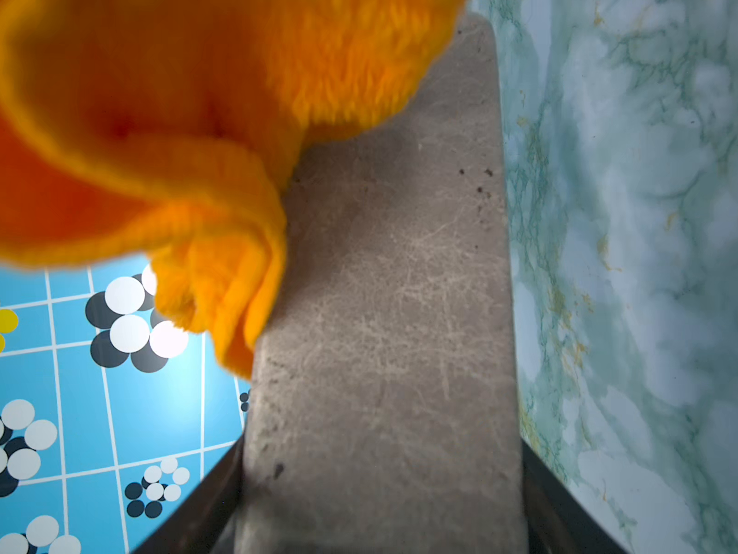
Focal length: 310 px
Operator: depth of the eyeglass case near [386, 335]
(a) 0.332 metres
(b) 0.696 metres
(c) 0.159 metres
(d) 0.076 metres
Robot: (d)
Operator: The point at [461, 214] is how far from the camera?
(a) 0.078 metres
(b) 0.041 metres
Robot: (a)
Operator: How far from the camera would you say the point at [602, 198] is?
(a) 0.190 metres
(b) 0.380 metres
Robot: (a)
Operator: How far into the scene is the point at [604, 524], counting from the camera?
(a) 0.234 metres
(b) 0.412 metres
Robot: (a)
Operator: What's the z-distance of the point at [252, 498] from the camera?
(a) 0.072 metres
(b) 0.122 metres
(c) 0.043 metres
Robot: (a)
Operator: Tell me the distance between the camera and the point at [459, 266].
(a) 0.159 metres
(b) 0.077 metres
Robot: (b)
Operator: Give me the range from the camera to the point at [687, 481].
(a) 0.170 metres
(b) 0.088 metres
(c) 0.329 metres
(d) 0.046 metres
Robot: (a)
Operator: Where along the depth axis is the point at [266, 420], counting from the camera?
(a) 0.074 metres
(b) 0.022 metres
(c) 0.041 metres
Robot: (a)
